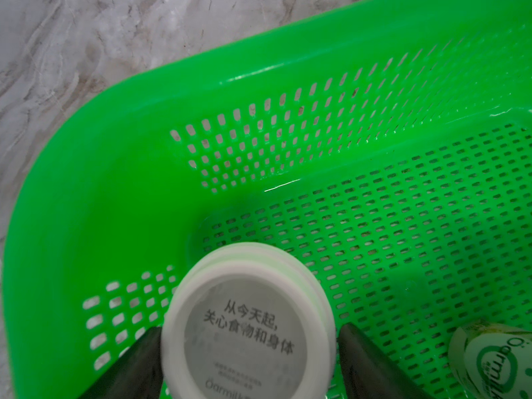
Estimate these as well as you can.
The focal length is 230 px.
Input: Would you need to add to the green basket @ 91,208's x-coordinate to reach the centre's x?
Options: no | yes
Output: yes
Input: To centre the green basket @ 91,208 in the next shot, should the wrist yaw left or right?
Options: left | right
Output: left
